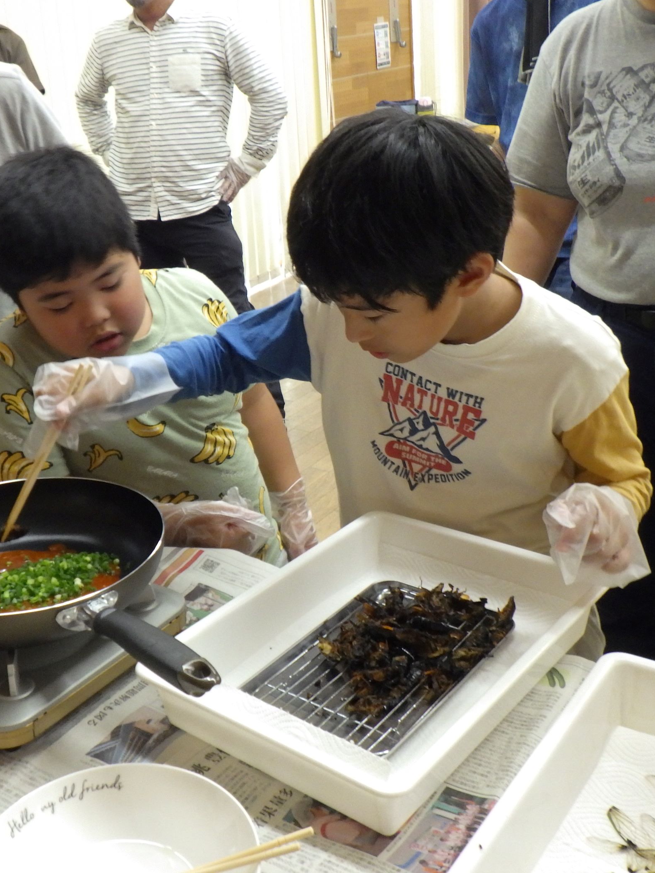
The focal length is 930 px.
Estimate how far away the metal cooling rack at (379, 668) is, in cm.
100.4
